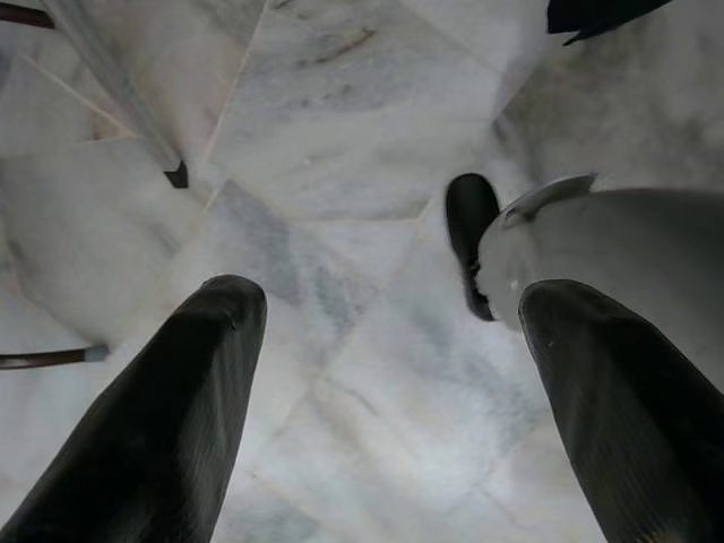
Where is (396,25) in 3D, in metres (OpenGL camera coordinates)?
(0.044, 0.308, -0.592)

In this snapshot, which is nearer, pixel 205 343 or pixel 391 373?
pixel 205 343

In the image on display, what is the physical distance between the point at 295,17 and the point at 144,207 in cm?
33.2

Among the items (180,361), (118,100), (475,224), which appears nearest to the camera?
(180,361)

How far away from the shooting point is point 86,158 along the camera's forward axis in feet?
2.124

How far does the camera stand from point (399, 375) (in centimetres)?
63.4

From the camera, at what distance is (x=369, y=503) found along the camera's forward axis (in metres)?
0.658

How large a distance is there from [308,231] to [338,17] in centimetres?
28.1

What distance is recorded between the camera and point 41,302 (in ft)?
2.239

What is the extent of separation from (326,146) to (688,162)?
0.460 metres

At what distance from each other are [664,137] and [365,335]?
18.00 inches

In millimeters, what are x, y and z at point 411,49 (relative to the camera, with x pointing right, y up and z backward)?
(63, 278, -592)

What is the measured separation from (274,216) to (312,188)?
0.066m

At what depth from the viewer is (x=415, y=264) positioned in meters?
0.617

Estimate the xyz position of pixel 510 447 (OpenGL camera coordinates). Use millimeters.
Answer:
(204, -252, -626)

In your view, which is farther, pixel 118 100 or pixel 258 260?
pixel 258 260

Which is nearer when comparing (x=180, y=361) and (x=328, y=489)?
(x=180, y=361)

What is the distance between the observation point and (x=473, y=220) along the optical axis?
1.923 feet

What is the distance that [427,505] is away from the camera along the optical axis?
2.129 feet

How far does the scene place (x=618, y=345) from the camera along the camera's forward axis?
7.0cm

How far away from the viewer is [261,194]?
630 millimetres

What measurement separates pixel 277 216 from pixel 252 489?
0.404 metres

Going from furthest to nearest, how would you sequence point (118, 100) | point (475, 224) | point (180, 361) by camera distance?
point (475, 224) > point (118, 100) > point (180, 361)
